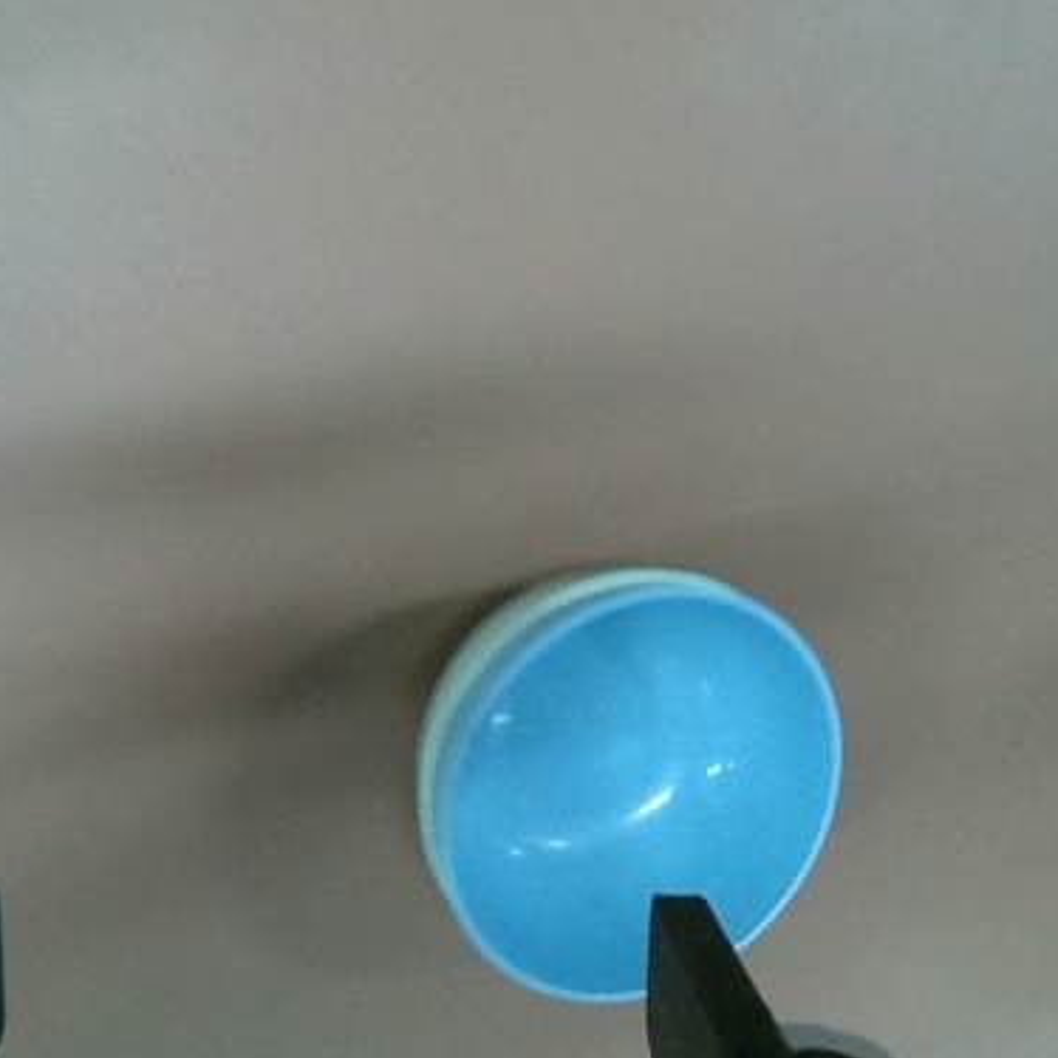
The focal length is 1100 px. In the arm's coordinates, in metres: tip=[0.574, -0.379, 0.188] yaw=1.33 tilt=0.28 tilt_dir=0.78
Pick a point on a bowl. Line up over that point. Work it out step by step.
Bowl: pixel (632, 734)
Spot straight below the gripper: (218, 565)
Error right in the image ≈ 0.135 m
Error up in the image ≈ -0.068 m
Image right, in the arm's axes = (cos(yaw), sin(yaw)) = (cos(1.33), sin(1.33)) = (0.238, 0.971)
Image up, in the arm's axes = (-sin(yaw), cos(yaw)) = (-0.971, 0.238)
Move = error right · image right + error up · image up = 0.135 · (0.238, 0.971) + (-0.068) · (-0.971, 0.238) = (0.098, 0.115) m
Target = tip + move = (0.574, -0.379) + (0.098, 0.115) = (0.672, -0.264) m
Length of the move = √(0.098² + 0.115²) = 0.151 m
Lined up already (within 0.02 m)? 0.151 ≥ 0.02, so no
